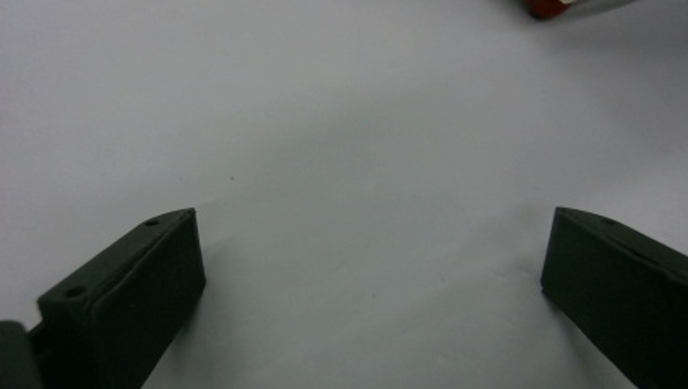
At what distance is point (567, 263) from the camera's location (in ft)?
0.26

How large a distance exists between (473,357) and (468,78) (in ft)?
0.31

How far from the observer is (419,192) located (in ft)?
0.35

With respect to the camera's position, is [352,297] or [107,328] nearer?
[107,328]

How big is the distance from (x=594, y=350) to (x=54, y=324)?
0.372ft

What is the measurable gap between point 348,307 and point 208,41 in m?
0.12

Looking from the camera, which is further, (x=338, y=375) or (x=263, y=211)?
(x=263, y=211)

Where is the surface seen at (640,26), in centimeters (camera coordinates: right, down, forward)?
(12.3, -7.0, 14.6)

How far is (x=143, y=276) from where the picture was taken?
63 millimetres

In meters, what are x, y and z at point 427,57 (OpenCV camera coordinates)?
(0.032, -0.053, 0.136)

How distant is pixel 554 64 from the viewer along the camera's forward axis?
0.442ft

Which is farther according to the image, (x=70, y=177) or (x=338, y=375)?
(x=70, y=177)

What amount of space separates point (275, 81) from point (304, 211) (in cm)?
5.4

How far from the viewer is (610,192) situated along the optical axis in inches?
4.29

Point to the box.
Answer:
(554, 8)

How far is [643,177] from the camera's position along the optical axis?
112mm

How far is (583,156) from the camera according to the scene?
0.12m

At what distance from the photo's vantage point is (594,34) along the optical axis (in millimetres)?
143
